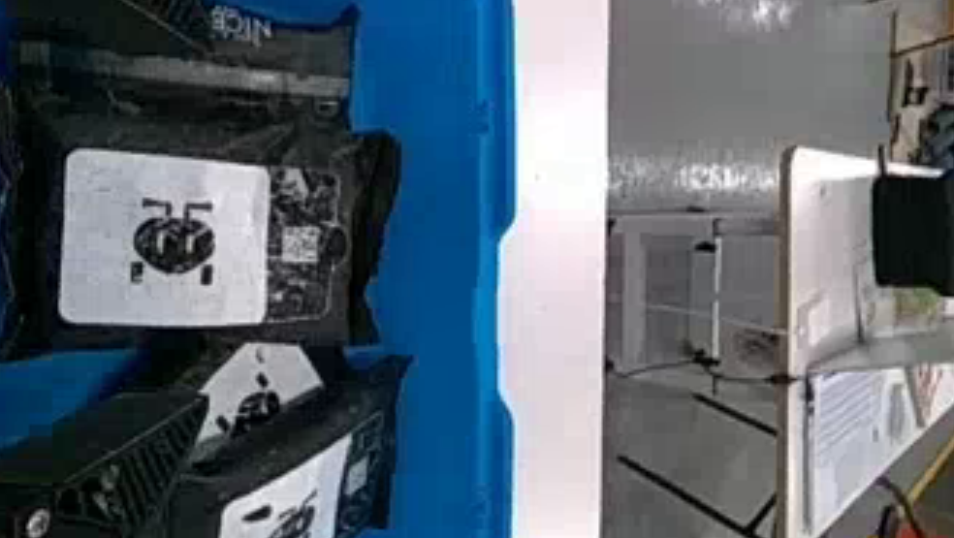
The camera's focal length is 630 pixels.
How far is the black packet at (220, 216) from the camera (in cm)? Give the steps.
True size ≈ 13.3 cm
Endpoints: (0, 222), (387, 213)
Apparent size = √((387 − 0)² + (222 − 213)²) = 387 px
Distance = focal length × true size / apparent size = 630 × 13.3 / 387 = 21.7 cm
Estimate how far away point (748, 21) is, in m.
2.394
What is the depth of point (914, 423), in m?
1.334
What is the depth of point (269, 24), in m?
0.239
